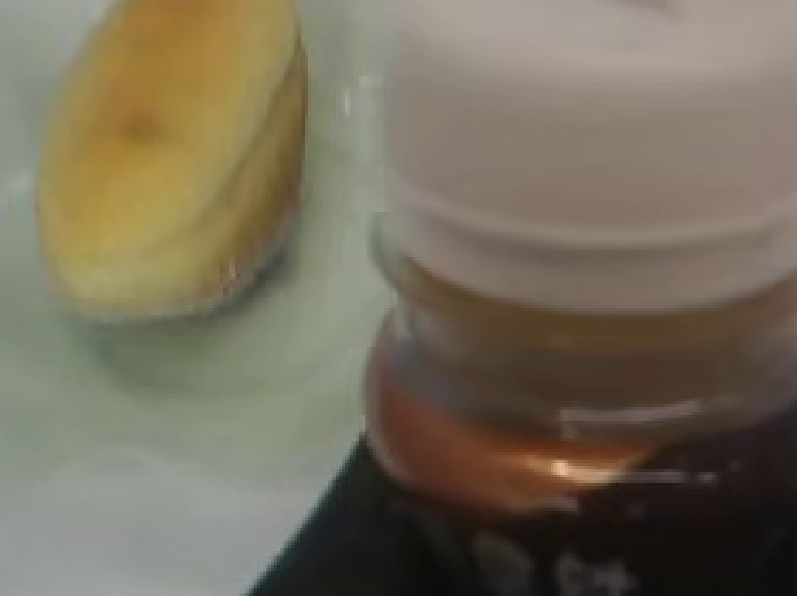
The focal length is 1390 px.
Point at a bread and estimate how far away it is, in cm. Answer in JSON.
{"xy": [173, 128], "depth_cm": 32.7}
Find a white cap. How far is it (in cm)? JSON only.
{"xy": [620, 100], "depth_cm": 7.9}
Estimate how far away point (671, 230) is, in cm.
8.2
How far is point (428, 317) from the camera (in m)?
0.090
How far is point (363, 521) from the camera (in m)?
0.099
